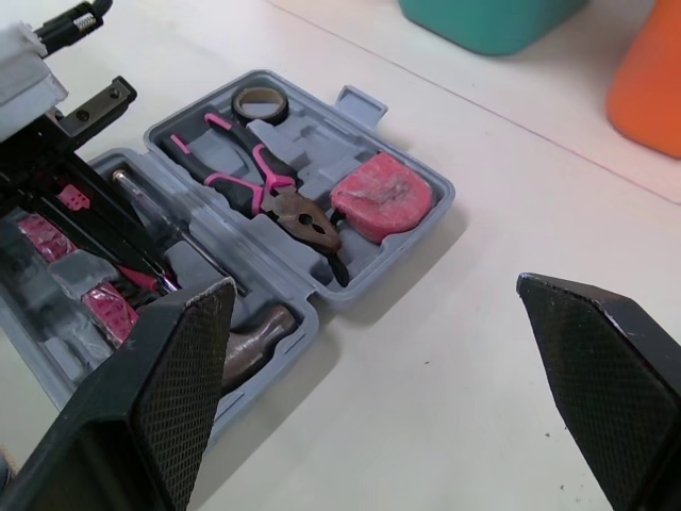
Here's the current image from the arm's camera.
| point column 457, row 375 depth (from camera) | 22.1cm |
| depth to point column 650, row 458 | 6.0cm |
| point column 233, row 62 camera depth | 37.3cm |
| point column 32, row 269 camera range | 24.9cm |
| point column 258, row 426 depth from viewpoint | 20.5cm |
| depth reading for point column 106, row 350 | 21.2cm |
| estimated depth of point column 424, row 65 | 37.6cm |
